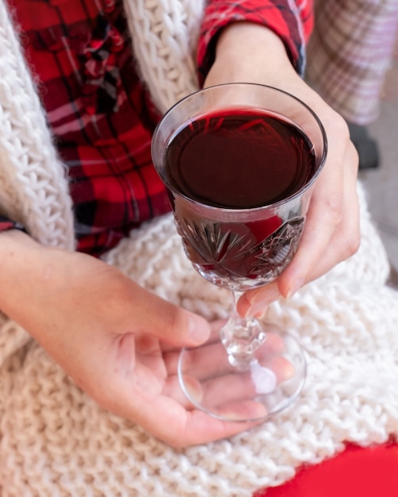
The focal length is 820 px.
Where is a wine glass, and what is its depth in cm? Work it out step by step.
Location: (240, 231)
Opposite edges: (237, 83), (245, 419)
Span in pixels = sqrt((245 - 237)^2 + (419 - 83)^2) = 336 px
True span ≈ 16.0 cm
Distance from the camera = focal length * true span / span in pixels = 820 * 16.0 / 336 = 39.0 cm
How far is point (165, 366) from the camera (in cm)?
49.5
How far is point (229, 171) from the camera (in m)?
0.376
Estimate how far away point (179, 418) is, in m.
0.445
